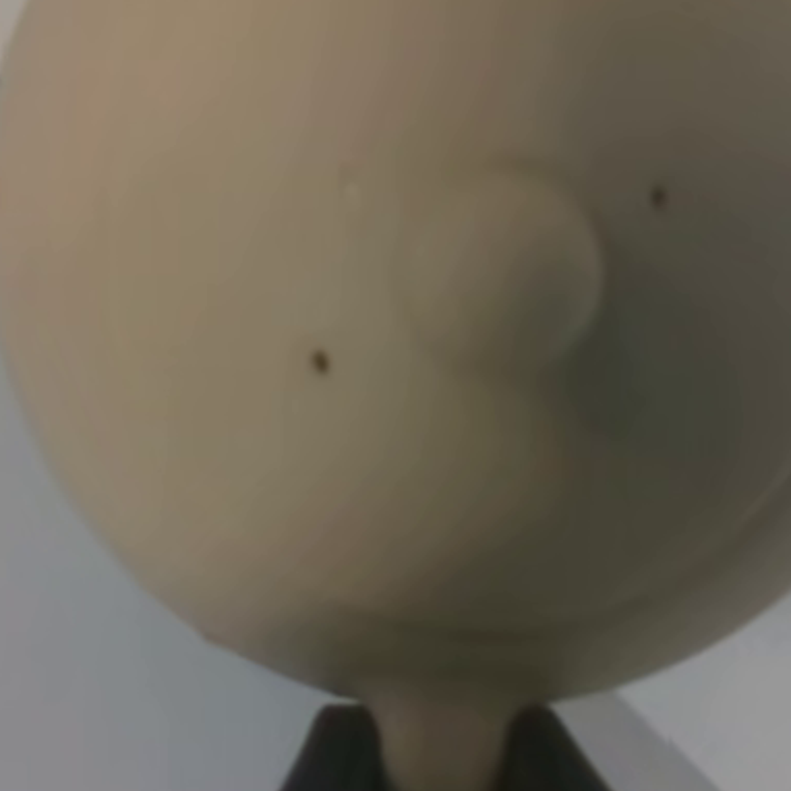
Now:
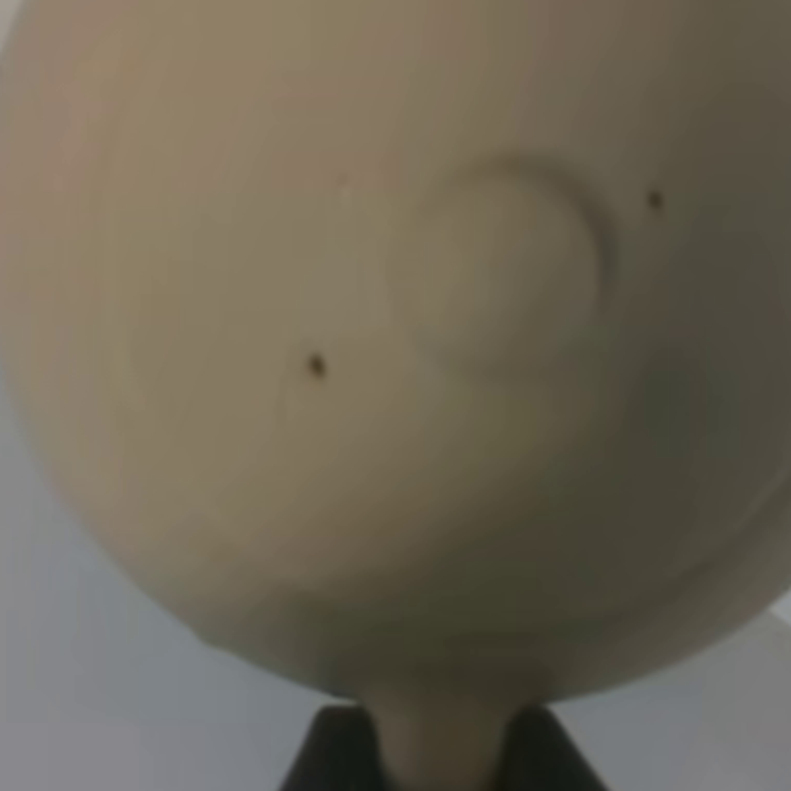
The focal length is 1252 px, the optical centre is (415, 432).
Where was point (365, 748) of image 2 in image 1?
on the gripper
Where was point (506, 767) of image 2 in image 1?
on the gripper
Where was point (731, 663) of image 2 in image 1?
hidden
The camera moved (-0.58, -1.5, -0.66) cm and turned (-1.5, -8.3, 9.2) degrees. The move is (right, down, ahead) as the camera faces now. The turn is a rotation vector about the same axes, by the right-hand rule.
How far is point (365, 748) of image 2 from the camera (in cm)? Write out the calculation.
In image 1: it moves with the camera, so can't triangulate
Estimated depth: about 10.8 cm
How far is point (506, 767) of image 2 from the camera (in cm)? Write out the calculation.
In image 1: it moves with the camera, so can't triangulate
Estimated depth: about 10.6 cm
